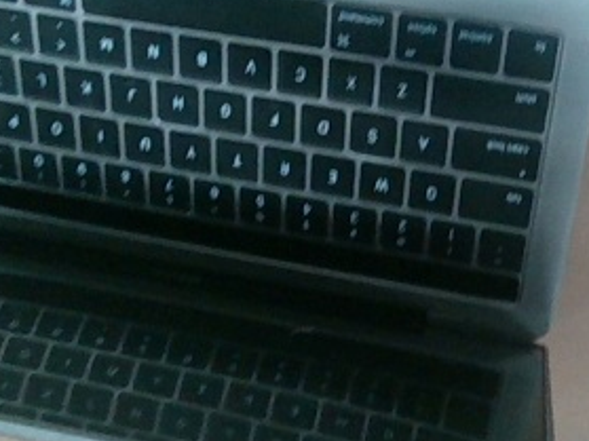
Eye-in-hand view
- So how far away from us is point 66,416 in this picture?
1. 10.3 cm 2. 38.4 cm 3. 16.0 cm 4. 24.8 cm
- 4. 24.8 cm
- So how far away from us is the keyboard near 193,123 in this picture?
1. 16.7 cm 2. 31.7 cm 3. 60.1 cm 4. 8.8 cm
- 2. 31.7 cm
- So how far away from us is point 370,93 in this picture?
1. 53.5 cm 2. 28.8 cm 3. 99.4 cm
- 2. 28.8 cm
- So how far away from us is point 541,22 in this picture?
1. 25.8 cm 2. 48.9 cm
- 1. 25.8 cm
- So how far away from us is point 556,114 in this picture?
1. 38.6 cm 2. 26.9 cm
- 2. 26.9 cm
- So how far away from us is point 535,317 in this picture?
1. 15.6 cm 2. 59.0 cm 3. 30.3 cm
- 3. 30.3 cm
